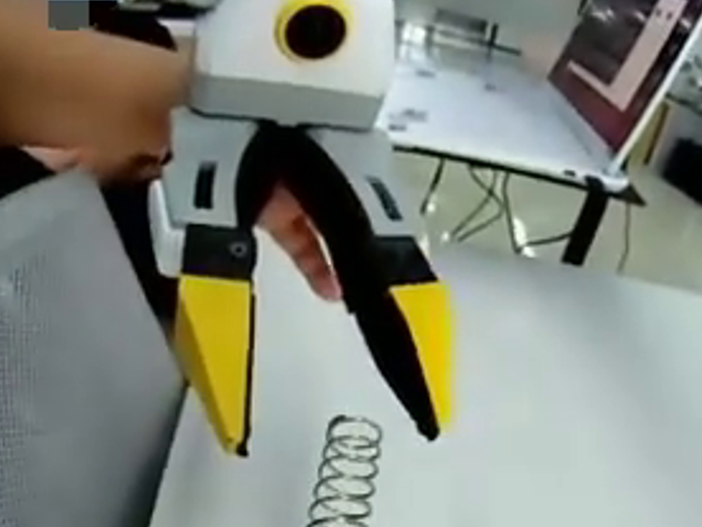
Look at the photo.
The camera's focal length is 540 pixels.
What depth does the camera see the spot at (x=273, y=296) at? [inches] Format: JSON
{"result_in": 19.3}
For my depth test, please say which of the spot at (x=685, y=29) and the spot at (x=662, y=370) is the farther object. Format: JSON
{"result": "spot at (x=662, y=370)"}
Nearer to camera: the spot at (x=11, y=49), or the spot at (x=359, y=171)? Format: JSON
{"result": "spot at (x=359, y=171)"}
Out of the spot at (x=265, y=472) and the spot at (x=21, y=95), which one is the farther away? Format: JSON
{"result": "spot at (x=265, y=472)"}
Give me the direct distance from the spot at (x=359, y=171) to the spot at (x=662, y=370). [inches] Format: JSON
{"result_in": 18.9}
